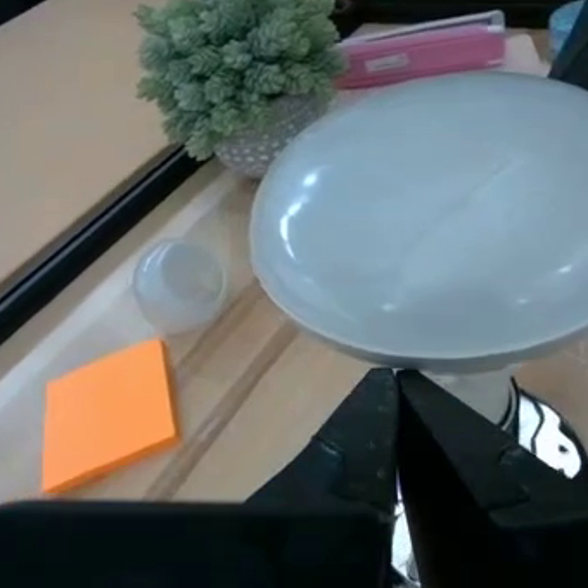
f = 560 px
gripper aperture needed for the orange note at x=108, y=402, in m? 0.074
